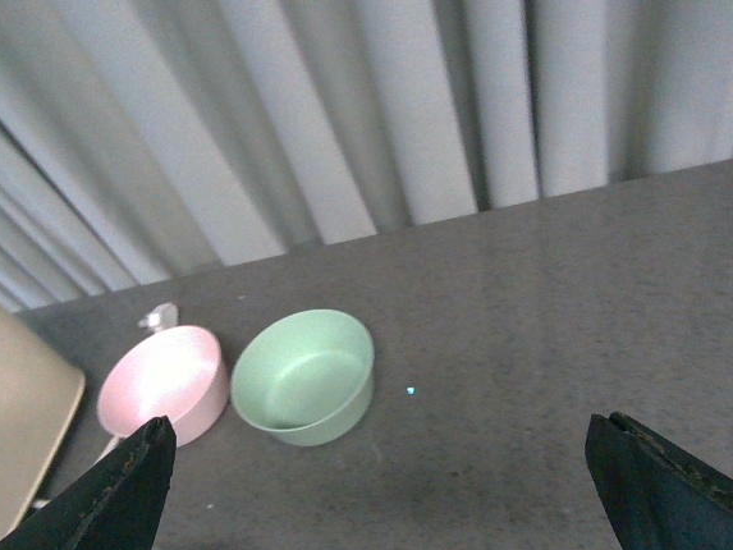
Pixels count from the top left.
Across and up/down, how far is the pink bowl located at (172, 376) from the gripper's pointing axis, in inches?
The sideways and vertical offset from the gripper's axis to the pink bowl located at (172, 376) is 6.1in to the left and 9.0in down.
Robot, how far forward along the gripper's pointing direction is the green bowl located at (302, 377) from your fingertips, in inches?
Close to 11.2in.
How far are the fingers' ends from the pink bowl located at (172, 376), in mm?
It's 421mm.
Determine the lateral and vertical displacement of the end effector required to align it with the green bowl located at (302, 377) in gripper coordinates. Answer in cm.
The gripper should go 2.8cm to the left and 20.4cm down.
